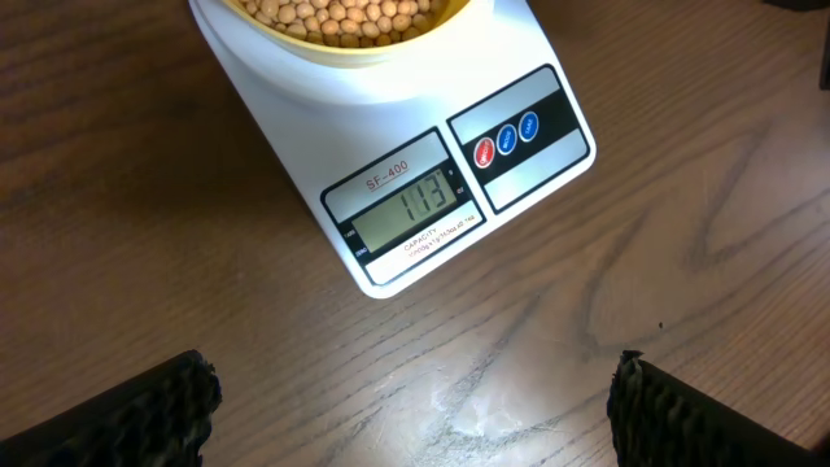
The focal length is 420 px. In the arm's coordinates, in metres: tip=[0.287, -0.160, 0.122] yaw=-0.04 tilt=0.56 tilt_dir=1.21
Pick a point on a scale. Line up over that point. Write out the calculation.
Scale: pixel (428, 143)
Spot straight below the gripper: (368, 313)
Error right in the picture ≈ 0.027 m
Error up in the picture ≈ 0.086 m
Picture right, in the arm's axes = (cos(yaw), sin(yaw)) = (cos(-0.04), sin(-0.04)) = (0.999, -0.040)
Picture up, in the arm's axes = (-sin(yaw), cos(yaw)) = (0.040, 0.999)
Move = error right × picture right + error up × picture up = 0.027 × (0.999, -0.040) + 0.086 × (0.040, 0.999) = (0.030, 0.085) m
Target = tip + move = (0.287, -0.160) + (0.030, 0.085) = (0.317, -0.075) m
Length of the move = √(0.030² + 0.085²) = 0.090 m
Lined up before moving (within 0.02 m)? 0.090 ≥ 0.02, so no
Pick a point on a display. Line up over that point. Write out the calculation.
Display: pixel (424, 199)
Spot straight below the gripper: (368, 313)
Error right in the picture ≈ 0.026 m
Error up in the picture ≈ 0.059 m
Picture right, in the arm's axes = (cos(yaw), sin(yaw)) = (cos(-0.04), sin(-0.04)) = (0.999, -0.040)
Picture up, in the arm's axes = (-sin(yaw), cos(yaw)) = (0.040, 0.999)
Move = error right × picture right + error up × picture up = 0.026 × (0.999, -0.040) + 0.059 × (0.040, 0.999) = (0.028, 0.058) m
Target = tip + move = (0.287, -0.160) + (0.028, 0.058) = (0.315, -0.102) m
Length of the move = √(0.028² + 0.058²) = 0.064 m
Lined up before moving (within 0.02 m)? 0.064 ≥ 0.02, so no
